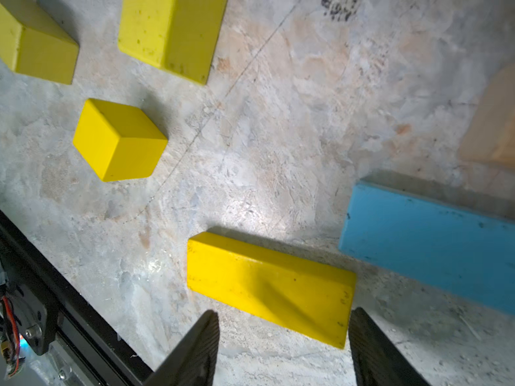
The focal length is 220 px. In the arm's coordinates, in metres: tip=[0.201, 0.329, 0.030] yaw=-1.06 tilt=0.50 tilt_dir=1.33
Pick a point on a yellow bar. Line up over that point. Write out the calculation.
Yellow bar: pixel (268, 290)
Going straight down, the gripper lands at: (285, 307)
Offset right in the image: about -0.009 m
Offset up in the image: about 0.006 m
Image right, in the arm's axes = (cos(yaw), sin(yaw)) = (cos(-1.06), sin(-1.06)) = (0.489, -0.872)
Image up, in the arm's axes = (-sin(yaw), cos(yaw)) = (0.872, 0.489)
Move = offset right * image right + offset up * image up = -0.009 * (0.489, -0.872) + 0.006 * (0.872, 0.489) = (0.001, 0.011) m
New position = tip + move = (0.201, 0.329) + (0.001, 0.011) = (0.202, 0.340) m
Length of the move = sqrt(0.001^2 + 0.011^2) = 0.011 m
Lined up to begin with (within 0.02 m)? 0.011 < 0.02, so yes
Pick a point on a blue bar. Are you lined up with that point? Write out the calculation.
Blue bar: pixel (462, 252)
Going straight down, the gripper lands at: (285, 307)
Offset right in the image: about 0.064 m
Offset up in the image: about 0.035 m
Image right, in the arm's axes = (cos(yaw), sin(yaw)) = (cos(-1.06), sin(-1.06)) = (0.489, -0.872)
Image up, in the arm's axes = (-sin(yaw), cos(yaw)) = (0.872, 0.489)
Move = offset right * image right + offset up * image up = 0.064 * (0.489, -0.872) + 0.035 * (0.872, 0.489) = (0.062, -0.039) m
New position = tip + move = (0.201, 0.329) + (0.062, -0.039) = (0.263, 0.290) m
Length of the move = sqrt(0.062^2 + (-0.039)^2) = 0.073 m
Lined up (within 0.02 m)? 0.073 >= 0.02, so no
